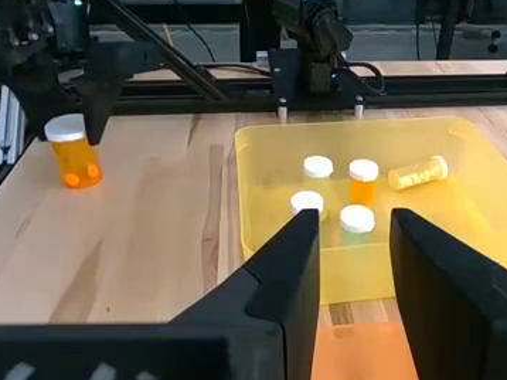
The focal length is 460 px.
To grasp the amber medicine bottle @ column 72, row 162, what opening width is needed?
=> Approximately 35 millimetres.
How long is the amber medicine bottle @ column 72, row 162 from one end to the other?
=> Probably 73 millimetres.
